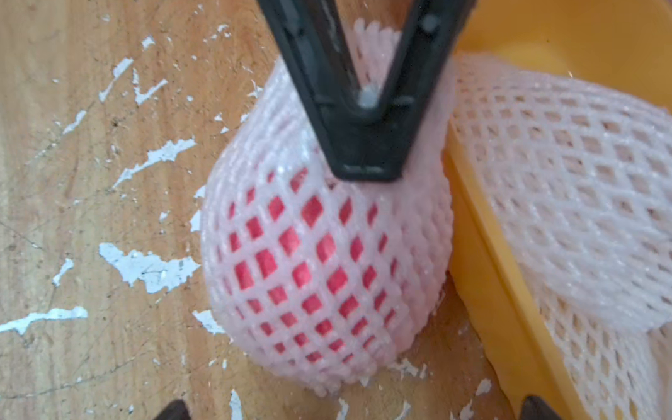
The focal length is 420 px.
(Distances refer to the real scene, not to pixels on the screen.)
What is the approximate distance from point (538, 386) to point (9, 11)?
10.51 inches

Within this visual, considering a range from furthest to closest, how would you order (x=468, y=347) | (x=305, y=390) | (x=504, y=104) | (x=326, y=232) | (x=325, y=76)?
(x=468, y=347) > (x=305, y=390) > (x=504, y=104) > (x=326, y=232) > (x=325, y=76)

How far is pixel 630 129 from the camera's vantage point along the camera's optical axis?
0.13m

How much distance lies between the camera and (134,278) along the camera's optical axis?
182 millimetres

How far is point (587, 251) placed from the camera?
0.441 ft

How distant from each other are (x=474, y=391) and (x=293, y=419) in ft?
0.29

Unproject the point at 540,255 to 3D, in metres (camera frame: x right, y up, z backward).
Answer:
(0.072, -0.015, -0.146)

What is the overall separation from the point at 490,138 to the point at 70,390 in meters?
0.18

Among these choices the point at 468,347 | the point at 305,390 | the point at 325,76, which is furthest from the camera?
the point at 468,347

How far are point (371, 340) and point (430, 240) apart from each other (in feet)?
0.11

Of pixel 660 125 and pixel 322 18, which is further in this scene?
pixel 660 125

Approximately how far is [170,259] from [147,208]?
2.3cm

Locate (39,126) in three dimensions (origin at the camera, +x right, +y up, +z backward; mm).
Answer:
(-124, 33, -183)

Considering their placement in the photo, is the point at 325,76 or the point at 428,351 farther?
the point at 428,351

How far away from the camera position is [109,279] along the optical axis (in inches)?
7.06

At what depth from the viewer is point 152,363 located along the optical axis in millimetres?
178

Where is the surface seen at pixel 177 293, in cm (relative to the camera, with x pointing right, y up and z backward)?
(-6.6, -3.2, -18.5)

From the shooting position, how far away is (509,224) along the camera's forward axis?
15.2 cm

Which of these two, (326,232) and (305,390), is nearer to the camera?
(326,232)

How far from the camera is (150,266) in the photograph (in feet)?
0.60

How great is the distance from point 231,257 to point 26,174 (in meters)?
0.12

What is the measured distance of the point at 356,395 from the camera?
0.641 feet

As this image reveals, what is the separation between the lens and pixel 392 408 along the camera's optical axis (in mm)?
198
